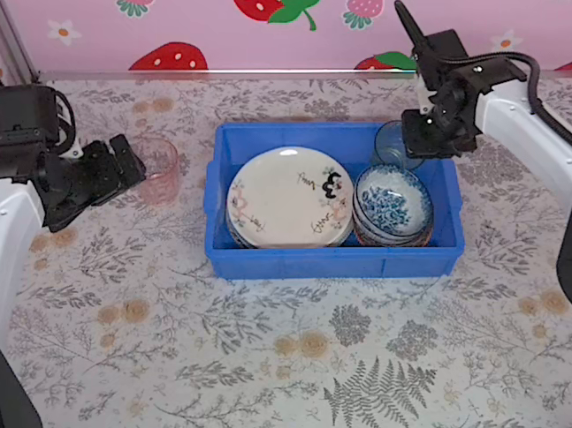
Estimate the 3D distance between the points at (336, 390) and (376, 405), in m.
0.056
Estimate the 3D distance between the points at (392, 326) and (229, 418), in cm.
25.7
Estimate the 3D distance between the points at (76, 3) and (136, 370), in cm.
63.6
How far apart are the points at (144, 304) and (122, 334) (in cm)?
5.0
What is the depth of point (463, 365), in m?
0.891
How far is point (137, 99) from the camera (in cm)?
120.8
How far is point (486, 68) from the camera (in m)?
0.750
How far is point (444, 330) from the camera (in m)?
0.923
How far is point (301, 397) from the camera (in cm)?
86.6
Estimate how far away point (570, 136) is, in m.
0.646
